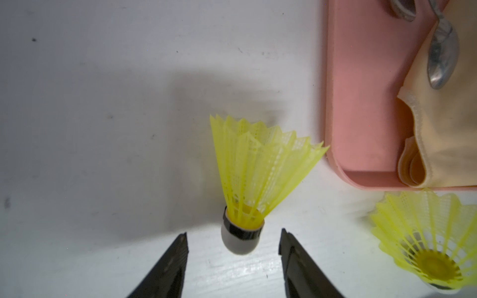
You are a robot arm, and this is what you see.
the on-screen vertical direction for getting the pink tray near (375, 42) to the neon yellow-green plastic shuttlecock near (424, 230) is down
Centring the neon yellow-green plastic shuttlecock horizontally in the photo means moving it to the left.
From the pink tray near (375, 42), the jaws are off to the left as seen in the photo.
